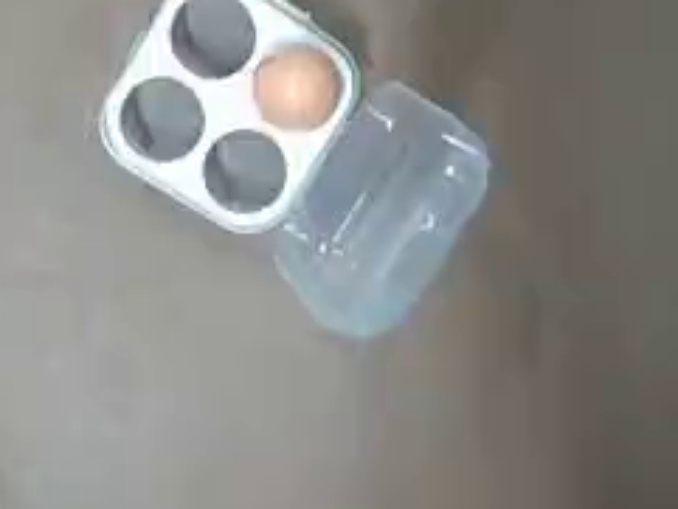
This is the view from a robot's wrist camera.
When it comes to actual width, the wider of the small egg carton @ column 181, row 122 and the brown egg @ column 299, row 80 is the small egg carton.
If the robot picked up the small egg carton @ column 181, row 122, it would carry it to the brown egg by moving it to the right in the frame.
